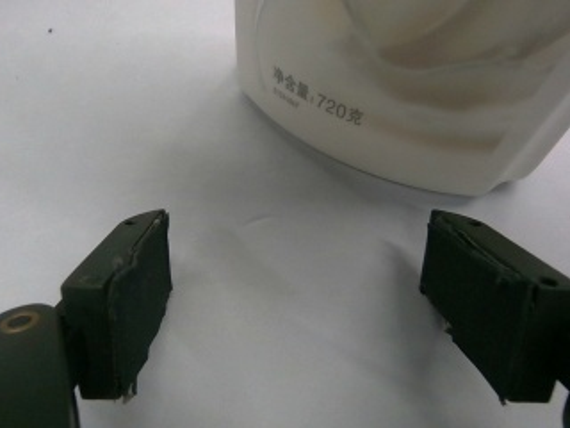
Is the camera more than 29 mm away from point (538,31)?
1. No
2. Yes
2
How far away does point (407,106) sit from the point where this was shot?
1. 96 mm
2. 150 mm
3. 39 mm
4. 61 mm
1
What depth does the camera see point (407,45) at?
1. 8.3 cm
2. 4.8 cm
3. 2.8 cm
1
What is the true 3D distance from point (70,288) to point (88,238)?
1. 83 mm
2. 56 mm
2
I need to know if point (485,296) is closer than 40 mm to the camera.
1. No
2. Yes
1
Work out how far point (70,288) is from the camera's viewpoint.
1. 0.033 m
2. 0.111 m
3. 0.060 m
3
